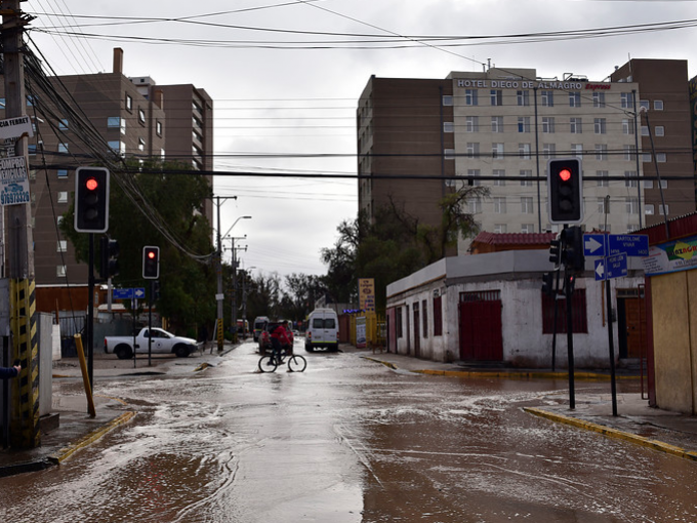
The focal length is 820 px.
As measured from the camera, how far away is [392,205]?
7294 cm

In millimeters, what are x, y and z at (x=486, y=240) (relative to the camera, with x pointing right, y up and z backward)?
(6005, 916, -36179)

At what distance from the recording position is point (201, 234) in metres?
54.1

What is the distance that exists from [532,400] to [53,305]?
5061 centimetres

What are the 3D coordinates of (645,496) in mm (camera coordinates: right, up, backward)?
(2655, -2107, -7480)

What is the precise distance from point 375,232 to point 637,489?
69738 millimetres

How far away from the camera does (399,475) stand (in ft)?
27.4

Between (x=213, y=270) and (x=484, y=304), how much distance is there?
1209 inches

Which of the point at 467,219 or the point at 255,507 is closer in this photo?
the point at 255,507

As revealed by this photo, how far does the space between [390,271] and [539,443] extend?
5780 centimetres

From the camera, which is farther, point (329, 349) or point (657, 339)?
point (329, 349)

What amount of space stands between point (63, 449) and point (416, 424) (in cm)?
548

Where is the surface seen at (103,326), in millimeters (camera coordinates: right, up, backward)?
(-13910, -3690, -46214)

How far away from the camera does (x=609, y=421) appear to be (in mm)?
13031

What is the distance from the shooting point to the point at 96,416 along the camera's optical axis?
44.6 ft

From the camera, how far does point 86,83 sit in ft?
254

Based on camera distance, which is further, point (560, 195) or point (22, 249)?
point (560, 195)

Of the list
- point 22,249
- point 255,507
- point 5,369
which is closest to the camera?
point 255,507

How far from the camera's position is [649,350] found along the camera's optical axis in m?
15.8

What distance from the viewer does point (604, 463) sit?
9.42 meters

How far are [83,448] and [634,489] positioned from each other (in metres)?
6.74

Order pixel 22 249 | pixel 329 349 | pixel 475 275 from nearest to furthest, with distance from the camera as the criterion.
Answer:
pixel 22 249, pixel 475 275, pixel 329 349

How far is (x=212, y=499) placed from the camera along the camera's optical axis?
722cm
